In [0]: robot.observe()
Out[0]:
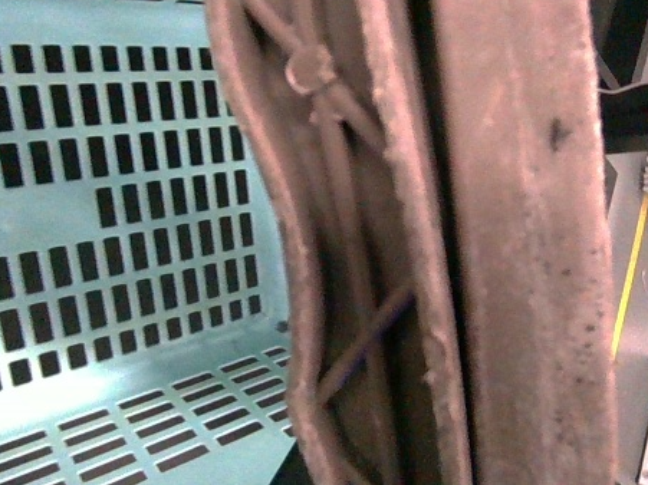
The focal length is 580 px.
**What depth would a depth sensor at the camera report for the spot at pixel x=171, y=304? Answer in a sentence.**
The photo places the spot at pixel x=171, y=304 at a depth of 338 mm.

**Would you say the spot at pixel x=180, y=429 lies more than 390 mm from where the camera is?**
No.

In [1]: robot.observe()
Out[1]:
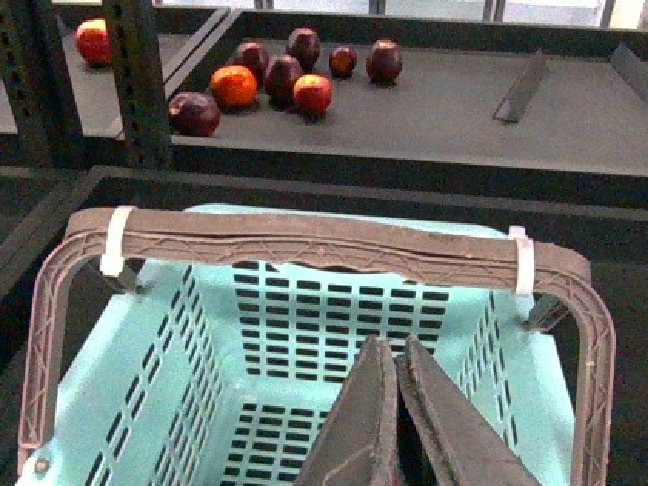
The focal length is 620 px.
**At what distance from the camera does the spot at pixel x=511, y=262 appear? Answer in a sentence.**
The estimated depth of the spot at pixel x=511, y=262 from the camera is 290 mm.

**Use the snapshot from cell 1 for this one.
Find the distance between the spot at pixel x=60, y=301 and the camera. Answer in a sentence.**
By my estimate, the spot at pixel x=60, y=301 is 311 mm from the camera.

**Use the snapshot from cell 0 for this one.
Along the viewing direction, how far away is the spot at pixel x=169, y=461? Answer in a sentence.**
The spot at pixel x=169, y=461 appears at a camera distance of 275 mm.

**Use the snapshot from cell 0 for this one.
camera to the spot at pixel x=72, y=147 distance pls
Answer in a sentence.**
Seen from the camera, the spot at pixel x=72, y=147 lies at a depth of 298 mm.

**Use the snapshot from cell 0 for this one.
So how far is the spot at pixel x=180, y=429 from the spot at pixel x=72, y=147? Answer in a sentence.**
The 3D distance between the spot at pixel x=180, y=429 and the spot at pixel x=72, y=147 comes to 154 mm.

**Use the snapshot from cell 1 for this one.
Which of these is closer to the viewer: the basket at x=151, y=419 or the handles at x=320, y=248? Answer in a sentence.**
Between the basket at x=151, y=419 and the handles at x=320, y=248, the one closer to the camera is the handles.

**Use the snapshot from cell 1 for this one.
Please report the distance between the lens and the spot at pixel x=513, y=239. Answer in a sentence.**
The range from the camera to the spot at pixel x=513, y=239 is 297 mm.

